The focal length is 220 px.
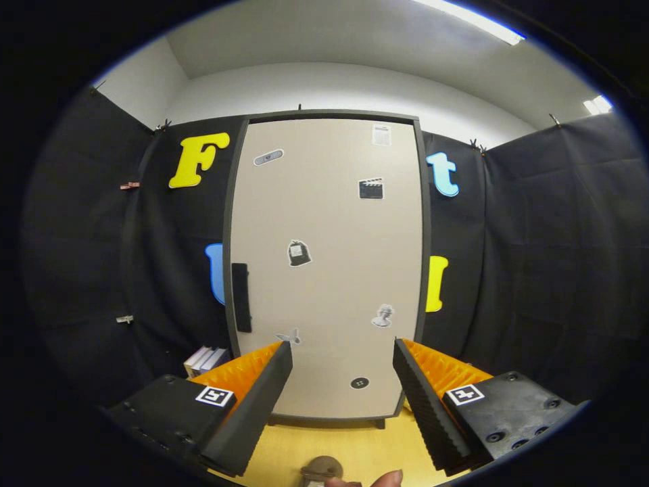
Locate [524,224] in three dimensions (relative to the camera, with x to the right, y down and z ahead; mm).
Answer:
(1059, -132, 825)

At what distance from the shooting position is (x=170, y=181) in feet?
2.49

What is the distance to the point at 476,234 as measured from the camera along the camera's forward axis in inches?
42.87

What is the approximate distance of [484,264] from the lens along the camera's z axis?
1.08 meters

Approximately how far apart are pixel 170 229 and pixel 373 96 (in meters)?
1.38

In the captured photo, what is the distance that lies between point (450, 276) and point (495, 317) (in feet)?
1.41

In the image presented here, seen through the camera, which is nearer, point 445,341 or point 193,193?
point 193,193

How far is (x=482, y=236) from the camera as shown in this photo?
1.09m

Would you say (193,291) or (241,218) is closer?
(241,218)

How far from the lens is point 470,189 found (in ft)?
3.60

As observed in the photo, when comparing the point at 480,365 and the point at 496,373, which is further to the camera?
the point at 480,365

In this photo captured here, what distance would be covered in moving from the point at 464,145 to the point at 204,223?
1574 mm

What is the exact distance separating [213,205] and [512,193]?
4.996 feet

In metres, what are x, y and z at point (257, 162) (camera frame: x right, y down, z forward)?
(-0.124, -0.169, 0.370)

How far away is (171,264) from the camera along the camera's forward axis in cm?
73.7

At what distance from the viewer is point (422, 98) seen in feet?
3.62

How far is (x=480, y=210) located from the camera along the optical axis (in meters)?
1.10
